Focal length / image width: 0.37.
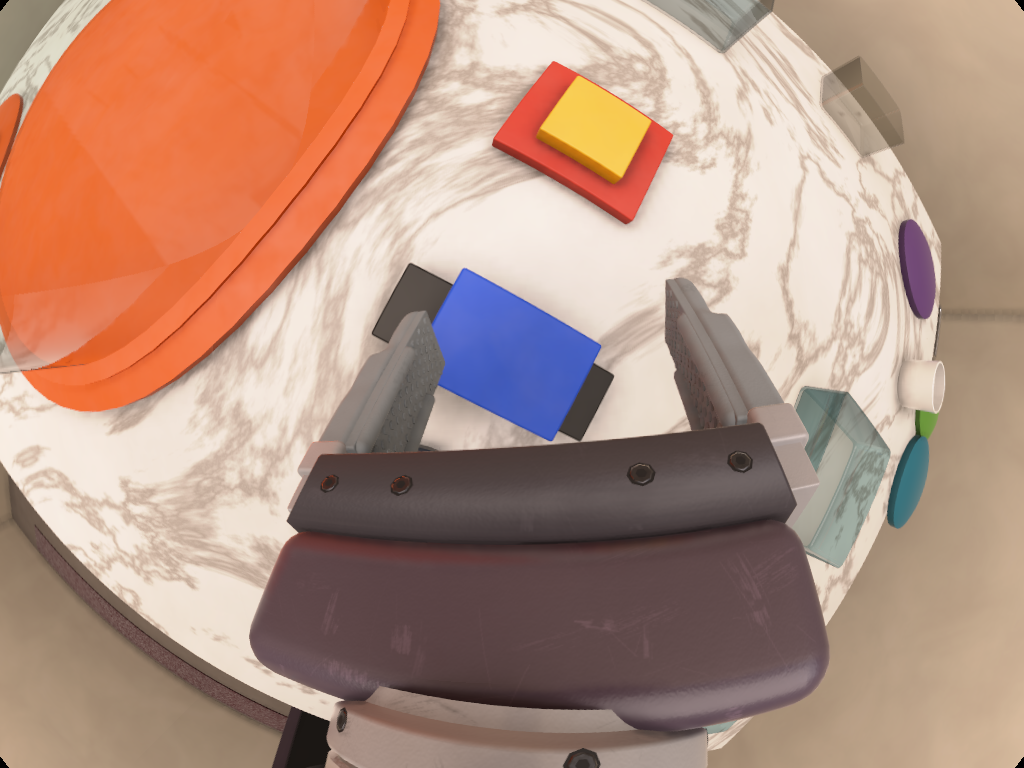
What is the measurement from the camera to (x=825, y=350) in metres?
0.376

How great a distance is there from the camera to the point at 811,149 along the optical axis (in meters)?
0.351

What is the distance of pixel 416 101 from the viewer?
0.271m

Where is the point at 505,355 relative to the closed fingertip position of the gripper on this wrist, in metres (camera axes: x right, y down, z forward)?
(-0.018, 0.008, 0.077)

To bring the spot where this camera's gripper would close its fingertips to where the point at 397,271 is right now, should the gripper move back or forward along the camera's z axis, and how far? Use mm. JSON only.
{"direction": "forward", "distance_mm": 136}

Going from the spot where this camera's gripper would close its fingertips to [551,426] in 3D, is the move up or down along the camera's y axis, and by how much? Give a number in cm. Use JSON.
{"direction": "down", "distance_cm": 5.1}

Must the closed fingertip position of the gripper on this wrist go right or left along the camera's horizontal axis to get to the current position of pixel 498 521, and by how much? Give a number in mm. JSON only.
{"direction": "left", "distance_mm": 16}

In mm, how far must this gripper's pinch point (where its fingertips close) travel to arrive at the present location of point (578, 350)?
88

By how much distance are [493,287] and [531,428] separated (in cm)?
8.9

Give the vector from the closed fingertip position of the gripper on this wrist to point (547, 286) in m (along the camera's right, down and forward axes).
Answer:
(0.015, -0.056, 0.157)

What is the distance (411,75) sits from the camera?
25.4 cm

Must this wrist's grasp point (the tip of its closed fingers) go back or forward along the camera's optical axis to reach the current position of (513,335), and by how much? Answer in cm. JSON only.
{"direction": "forward", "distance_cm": 7.6}

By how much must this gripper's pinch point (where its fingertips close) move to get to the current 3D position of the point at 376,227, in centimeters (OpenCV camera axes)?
(-12.5, -10.3, 12.9)

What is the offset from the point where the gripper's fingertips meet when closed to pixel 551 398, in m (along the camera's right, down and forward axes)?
(0.010, 0.034, 0.084)

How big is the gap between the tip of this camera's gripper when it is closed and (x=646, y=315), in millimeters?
208

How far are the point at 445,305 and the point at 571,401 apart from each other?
0.097 m

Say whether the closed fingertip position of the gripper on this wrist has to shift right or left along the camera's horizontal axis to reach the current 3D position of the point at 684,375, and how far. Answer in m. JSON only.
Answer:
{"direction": "right", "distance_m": 0.045}

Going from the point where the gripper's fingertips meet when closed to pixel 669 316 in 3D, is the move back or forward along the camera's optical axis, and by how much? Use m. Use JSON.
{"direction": "back", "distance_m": 0.019}

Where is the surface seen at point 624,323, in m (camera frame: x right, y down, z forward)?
(0.099, -0.053, 0.323)

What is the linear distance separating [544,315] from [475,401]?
0.067 metres
